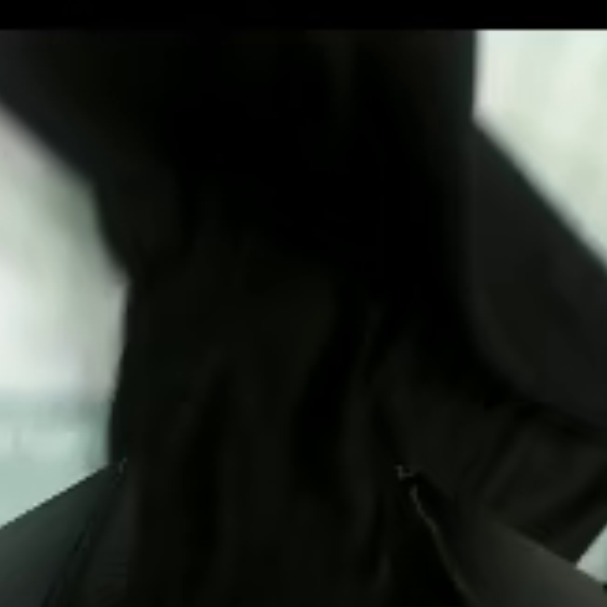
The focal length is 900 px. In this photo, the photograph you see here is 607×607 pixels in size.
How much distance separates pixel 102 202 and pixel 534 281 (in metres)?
0.278

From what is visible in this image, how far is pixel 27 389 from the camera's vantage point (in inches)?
11.54

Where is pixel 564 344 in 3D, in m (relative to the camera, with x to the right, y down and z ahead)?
(0.155, 0.025, 0.537)

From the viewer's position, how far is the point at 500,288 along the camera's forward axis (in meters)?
0.472

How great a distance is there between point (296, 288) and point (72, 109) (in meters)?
0.130

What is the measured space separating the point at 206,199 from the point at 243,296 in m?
0.046

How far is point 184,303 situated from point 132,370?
1.30 inches

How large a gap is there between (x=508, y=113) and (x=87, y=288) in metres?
0.238

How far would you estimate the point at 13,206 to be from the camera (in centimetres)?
27.3

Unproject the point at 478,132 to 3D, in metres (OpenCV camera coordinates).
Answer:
(0.081, -0.080, 0.425)

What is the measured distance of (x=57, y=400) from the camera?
0.991 feet

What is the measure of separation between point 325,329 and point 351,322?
0.016 m

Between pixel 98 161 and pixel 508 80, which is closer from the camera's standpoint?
pixel 98 161

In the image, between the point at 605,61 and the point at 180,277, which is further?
the point at 605,61

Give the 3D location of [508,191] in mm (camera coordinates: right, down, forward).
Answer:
(102, -56, 454)

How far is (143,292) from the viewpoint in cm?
32.0

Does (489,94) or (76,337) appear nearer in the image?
(76,337)

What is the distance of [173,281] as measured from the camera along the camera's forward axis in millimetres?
330

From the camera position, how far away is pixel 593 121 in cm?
50.0

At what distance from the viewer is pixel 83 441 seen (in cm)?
31.4

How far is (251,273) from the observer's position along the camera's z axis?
359mm
